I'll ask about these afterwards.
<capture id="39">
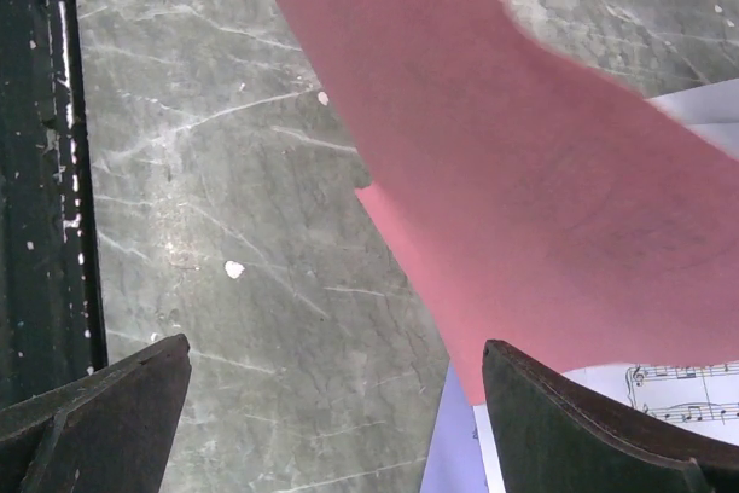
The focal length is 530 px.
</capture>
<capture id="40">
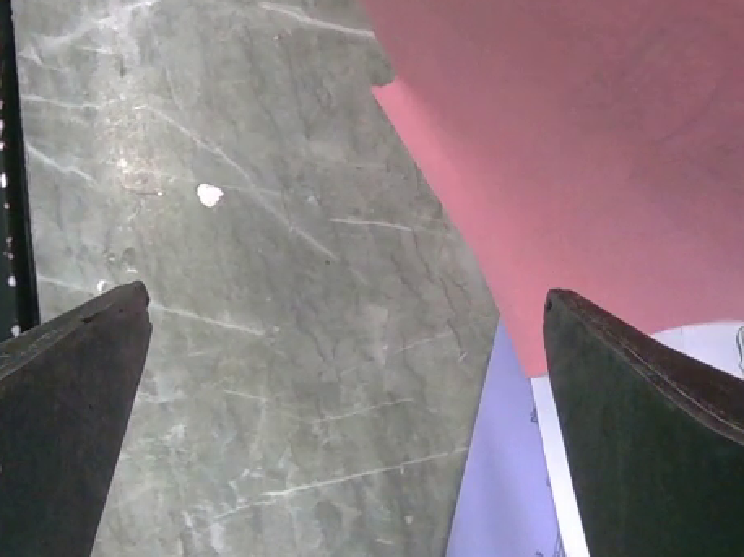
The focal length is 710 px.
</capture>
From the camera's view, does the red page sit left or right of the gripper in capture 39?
right
